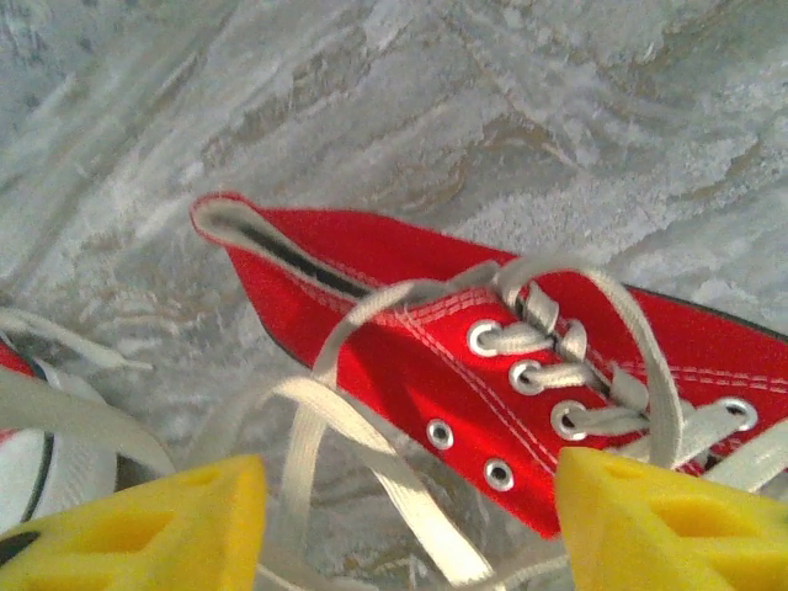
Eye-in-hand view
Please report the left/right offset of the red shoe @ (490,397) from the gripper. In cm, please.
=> 2.2 right
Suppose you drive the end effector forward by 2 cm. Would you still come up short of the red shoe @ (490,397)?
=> Yes
